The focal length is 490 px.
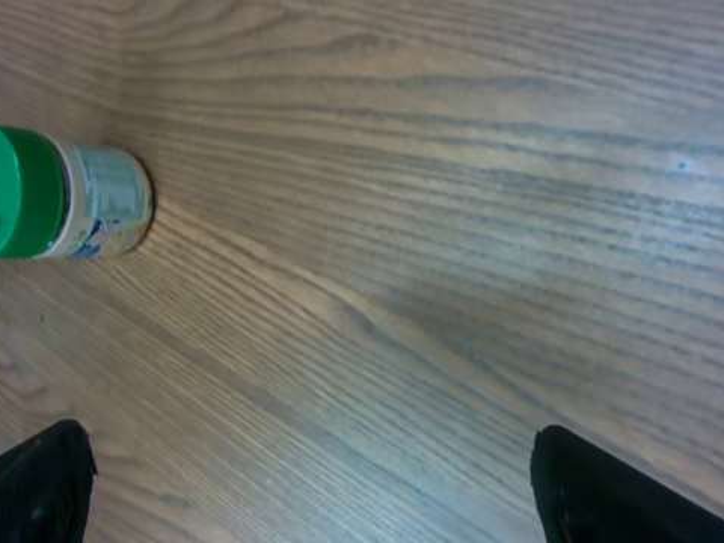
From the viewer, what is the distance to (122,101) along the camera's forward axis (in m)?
0.294

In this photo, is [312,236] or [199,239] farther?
[199,239]

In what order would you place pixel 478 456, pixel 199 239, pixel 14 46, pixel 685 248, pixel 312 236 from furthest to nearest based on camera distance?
pixel 14 46 → pixel 199 239 → pixel 312 236 → pixel 478 456 → pixel 685 248

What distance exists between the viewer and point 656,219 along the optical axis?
196 millimetres

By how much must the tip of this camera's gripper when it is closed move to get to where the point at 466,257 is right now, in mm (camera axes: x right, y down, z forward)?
(54, -41, 128)

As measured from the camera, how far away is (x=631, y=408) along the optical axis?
203mm

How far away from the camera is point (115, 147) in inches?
11.72

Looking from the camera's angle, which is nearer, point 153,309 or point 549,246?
point 549,246

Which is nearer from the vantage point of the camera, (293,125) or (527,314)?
(527,314)

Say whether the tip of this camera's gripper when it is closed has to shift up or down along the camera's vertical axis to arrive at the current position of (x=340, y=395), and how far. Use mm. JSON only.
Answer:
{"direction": "down", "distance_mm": 29}

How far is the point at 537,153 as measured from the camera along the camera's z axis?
0.210 meters

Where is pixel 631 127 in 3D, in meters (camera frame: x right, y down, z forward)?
(0.104, -0.056, 0.198)

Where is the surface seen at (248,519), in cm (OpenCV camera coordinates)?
(-6.5, 14.1, 27.4)

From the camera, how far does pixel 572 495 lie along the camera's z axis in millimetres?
84

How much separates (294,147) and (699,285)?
0.185m

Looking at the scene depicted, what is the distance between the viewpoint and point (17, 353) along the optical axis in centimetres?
34.5

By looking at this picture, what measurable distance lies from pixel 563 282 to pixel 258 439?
0.579ft

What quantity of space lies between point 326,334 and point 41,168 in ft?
0.523

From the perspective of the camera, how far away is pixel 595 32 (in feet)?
0.658

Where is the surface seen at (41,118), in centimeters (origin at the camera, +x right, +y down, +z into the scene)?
(-22.4, -10.7, 32.3)

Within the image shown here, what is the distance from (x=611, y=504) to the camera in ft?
0.240

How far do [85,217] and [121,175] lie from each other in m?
0.034

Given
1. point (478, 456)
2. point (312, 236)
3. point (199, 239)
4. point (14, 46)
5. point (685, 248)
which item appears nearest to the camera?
point (685, 248)

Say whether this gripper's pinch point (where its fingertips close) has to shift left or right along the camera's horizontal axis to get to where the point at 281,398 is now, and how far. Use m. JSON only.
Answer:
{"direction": "left", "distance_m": 0.036}

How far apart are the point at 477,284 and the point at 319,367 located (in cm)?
9.1

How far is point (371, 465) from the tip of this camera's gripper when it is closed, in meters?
0.163

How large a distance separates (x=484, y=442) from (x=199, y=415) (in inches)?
6.39
